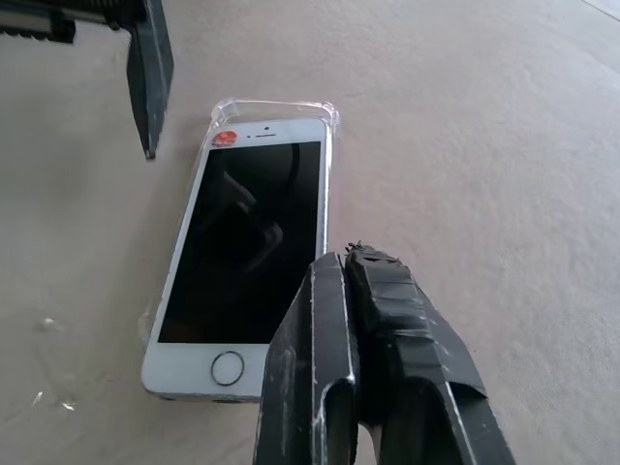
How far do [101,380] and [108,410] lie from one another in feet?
0.037

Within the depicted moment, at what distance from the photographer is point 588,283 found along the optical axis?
13.6cm

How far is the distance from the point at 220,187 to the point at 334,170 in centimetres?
5.2

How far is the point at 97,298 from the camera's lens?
0.151m

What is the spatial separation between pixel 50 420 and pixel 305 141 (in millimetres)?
140

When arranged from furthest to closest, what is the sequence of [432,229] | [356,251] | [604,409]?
1. [432,229]
2. [604,409]
3. [356,251]

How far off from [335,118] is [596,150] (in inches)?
4.62

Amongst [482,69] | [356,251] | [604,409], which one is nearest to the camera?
[356,251]

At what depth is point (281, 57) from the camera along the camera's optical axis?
21.7 centimetres

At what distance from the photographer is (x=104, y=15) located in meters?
0.153

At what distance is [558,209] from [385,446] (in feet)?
0.438

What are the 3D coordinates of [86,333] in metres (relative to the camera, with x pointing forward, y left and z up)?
(0.144, 0.083, -0.039)

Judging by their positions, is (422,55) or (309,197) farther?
(422,55)

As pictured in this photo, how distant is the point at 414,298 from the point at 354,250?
0.022 m

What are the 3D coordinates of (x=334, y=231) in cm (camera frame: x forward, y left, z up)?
(15.8, -1.2, 0.0)

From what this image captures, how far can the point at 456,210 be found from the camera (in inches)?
6.19

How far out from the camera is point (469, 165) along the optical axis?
6.62 inches

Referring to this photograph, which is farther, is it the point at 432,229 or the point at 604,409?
the point at 432,229

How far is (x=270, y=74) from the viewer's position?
0.210 meters

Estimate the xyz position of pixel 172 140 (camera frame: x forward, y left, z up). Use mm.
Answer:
(191, 66, 46)

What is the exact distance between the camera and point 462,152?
172 mm

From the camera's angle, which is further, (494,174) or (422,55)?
(422,55)

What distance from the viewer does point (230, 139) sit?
173 mm
